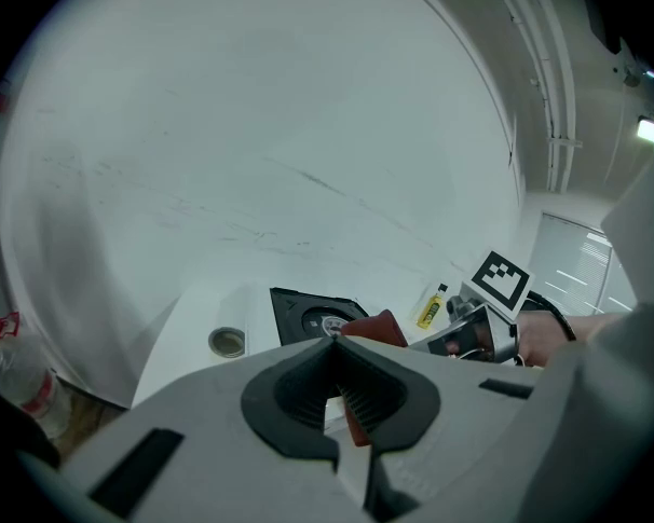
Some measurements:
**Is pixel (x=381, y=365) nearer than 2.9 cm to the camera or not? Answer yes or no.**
No.

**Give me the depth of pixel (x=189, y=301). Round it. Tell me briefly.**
Estimated at 27 cm.

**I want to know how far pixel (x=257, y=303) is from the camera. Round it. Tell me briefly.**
Approximately 25 cm.

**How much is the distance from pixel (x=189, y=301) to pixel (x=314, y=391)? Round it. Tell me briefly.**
Approximately 33 cm.

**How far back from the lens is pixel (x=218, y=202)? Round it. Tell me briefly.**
25 cm.

